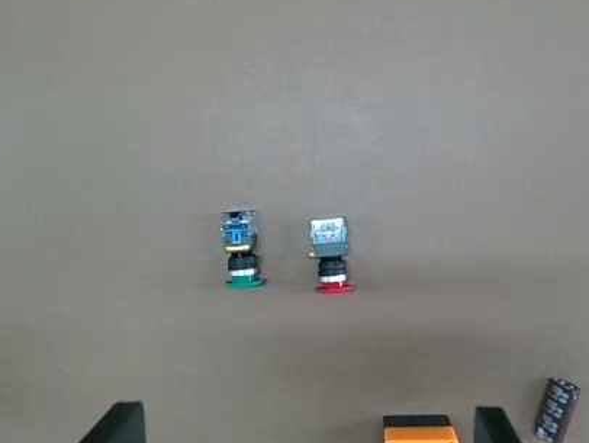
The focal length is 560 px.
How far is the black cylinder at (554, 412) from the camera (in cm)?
57.8
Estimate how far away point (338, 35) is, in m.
0.584
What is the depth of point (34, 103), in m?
0.593
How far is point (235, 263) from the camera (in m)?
0.570
